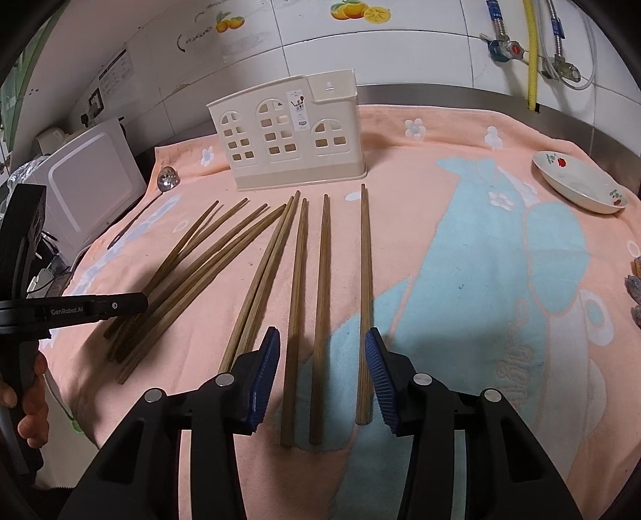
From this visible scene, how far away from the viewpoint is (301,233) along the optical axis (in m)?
0.22

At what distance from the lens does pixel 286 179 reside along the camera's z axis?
31.1cm

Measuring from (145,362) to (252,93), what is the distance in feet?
0.98

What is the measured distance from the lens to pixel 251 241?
0.23 meters

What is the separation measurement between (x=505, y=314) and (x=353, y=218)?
0.16m

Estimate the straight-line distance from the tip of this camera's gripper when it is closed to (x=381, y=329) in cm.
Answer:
3.8

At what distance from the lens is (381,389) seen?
0.285ft

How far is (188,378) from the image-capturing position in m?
0.14

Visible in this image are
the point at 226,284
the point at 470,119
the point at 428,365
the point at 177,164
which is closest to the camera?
the point at 428,365

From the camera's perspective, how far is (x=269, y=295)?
0.579 feet

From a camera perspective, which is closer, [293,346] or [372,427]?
[372,427]

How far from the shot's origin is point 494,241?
173 mm

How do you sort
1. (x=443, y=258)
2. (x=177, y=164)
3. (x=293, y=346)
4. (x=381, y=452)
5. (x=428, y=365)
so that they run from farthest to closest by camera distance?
1. (x=177, y=164)
2. (x=443, y=258)
3. (x=293, y=346)
4. (x=428, y=365)
5. (x=381, y=452)

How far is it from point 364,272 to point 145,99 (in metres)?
0.69

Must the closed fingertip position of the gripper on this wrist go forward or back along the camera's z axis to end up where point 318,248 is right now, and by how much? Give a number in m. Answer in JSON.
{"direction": "forward", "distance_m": 0.078}

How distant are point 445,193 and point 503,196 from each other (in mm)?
78

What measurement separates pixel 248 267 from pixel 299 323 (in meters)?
0.08

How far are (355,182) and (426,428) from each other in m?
0.28

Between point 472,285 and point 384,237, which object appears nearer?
point 472,285

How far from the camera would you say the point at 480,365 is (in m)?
0.11

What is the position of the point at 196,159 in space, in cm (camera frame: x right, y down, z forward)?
(-27.6, -25.5, 46.3)

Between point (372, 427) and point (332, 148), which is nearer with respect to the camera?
point (372, 427)

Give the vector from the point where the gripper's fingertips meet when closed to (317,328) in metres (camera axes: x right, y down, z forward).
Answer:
(-0.002, -0.002, 0.018)

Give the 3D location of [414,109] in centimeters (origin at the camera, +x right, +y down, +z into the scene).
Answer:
(15.6, -26.9, 32.0)

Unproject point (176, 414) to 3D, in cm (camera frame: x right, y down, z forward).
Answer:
(-4.6, 4.6, 6.0)

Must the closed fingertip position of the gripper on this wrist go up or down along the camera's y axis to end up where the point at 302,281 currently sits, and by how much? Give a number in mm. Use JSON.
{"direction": "up", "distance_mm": 30}

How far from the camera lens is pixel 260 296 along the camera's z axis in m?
0.17
